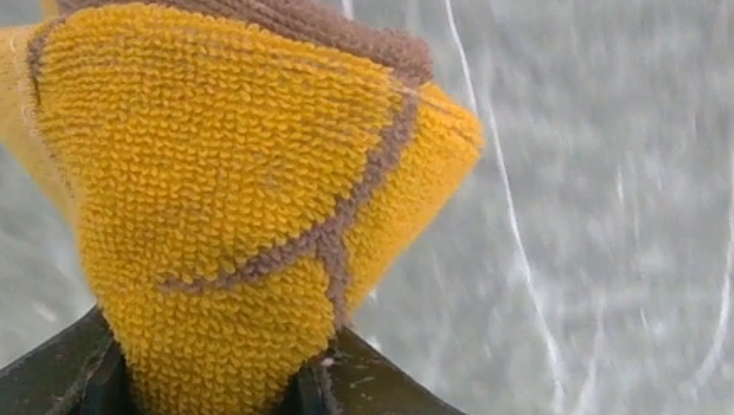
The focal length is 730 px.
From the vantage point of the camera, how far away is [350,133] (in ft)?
0.326

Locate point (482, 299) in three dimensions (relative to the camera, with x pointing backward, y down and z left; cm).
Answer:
(-33.9, 4.1, -5.1)

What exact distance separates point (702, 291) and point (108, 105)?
0.370 m

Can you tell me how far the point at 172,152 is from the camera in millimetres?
93

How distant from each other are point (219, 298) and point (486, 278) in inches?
10.04

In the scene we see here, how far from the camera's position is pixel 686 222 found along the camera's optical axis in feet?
1.289

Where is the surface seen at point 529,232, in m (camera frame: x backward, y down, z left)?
(-0.351, 0.011, -0.074)

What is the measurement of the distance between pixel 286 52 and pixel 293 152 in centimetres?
1.3

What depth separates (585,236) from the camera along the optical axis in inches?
14.39

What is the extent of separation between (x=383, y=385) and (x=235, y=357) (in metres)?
0.023

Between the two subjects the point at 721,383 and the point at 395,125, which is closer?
the point at 395,125

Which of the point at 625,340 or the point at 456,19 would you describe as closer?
the point at 456,19

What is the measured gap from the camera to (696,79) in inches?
15.66

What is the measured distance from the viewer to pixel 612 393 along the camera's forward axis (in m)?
0.371

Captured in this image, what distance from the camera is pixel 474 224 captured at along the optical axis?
0.338 meters

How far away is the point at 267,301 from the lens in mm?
98

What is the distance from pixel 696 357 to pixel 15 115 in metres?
0.376

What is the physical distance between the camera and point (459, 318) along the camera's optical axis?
334 millimetres

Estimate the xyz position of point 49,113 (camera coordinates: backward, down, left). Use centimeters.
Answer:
(-9.5, -1.3, 4.4)

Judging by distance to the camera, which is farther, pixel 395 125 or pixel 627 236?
pixel 627 236

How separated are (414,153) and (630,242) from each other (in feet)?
0.977

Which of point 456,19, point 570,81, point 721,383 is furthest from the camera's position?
point 721,383

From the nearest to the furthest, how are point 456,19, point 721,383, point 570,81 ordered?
point 456,19 → point 570,81 → point 721,383
